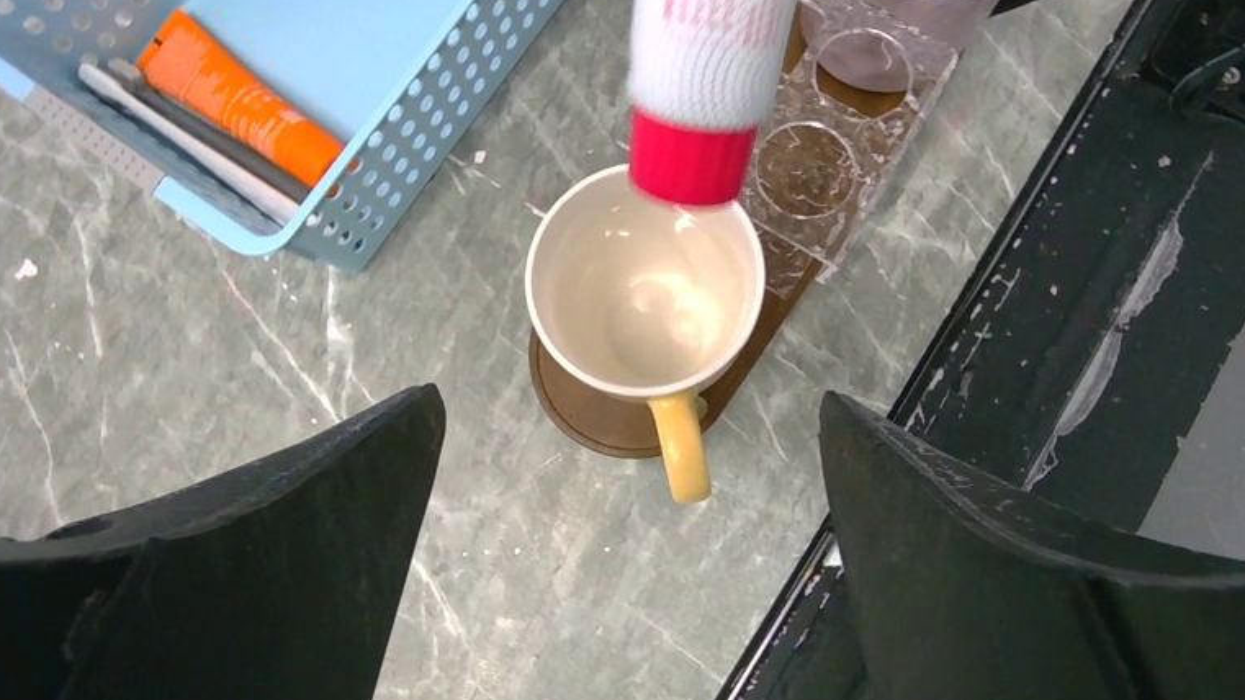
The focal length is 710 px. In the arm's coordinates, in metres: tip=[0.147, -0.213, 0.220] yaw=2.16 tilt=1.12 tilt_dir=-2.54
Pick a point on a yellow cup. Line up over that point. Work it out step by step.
Yellow cup: at (647, 287)
Going straight down, the gripper lands at: (657, 451)
Offset right in the picture ≈ -0.004 m
Offset up in the picture ≈ 0.065 m
Picture right, in the arm's axes = (cos(yaw), sin(yaw)) = (cos(2.16), sin(2.16)) = (-0.556, 0.831)
Picture up, in the arm's axes = (-sin(yaw), cos(yaw)) = (-0.831, -0.556)
Move = offset right * picture right + offset up * picture up = -0.004 * (-0.556, 0.831) + 0.065 * (-0.831, -0.556) = (-0.052, -0.039) m
Target = tip + move = (0.147, -0.213) + (-0.052, -0.039) = (0.095, -0.252) m
Length of the move = sqrt((-0.052)^2 + (-0.039)^2) = 0.065 m
Lined up to begin with (within 0.02 m)? 0.065 >= 0.02, so no
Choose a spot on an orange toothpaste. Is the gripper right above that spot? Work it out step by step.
Orange toothpaste: at (244, 98)
Going straight down, the gripper lands at: (657, 451)
Offset right in the picture ≈ -0.221 m
Offset up in the picture ≈ 0.181 m
Picture right, in the arm's axes = (cos(yaw), sin(yaw)) = (cos(2.16), sin(2.16)) = (-0.556, 0.831)
Picture up, in the arm's axes = (-sin(yaw), cos(yaw)) = (-0.831, -0.556)
Move = offset right * picture right + offset up * picture up = -0.221 * (-0.556, 0.831) + 0.181 * (-0.831, -0.556) = (-0.028, -0.284) m
Target = tip + move = (0.147, -0.213) + (-0.028, -0.284) = (0.119, -0.497) m
Length of the move = sqrt((-0.028)^2 + (-0.284)^2) = 0.285 m
Lined up (within 0.02 m)? 0.285 >= 0.02, so no
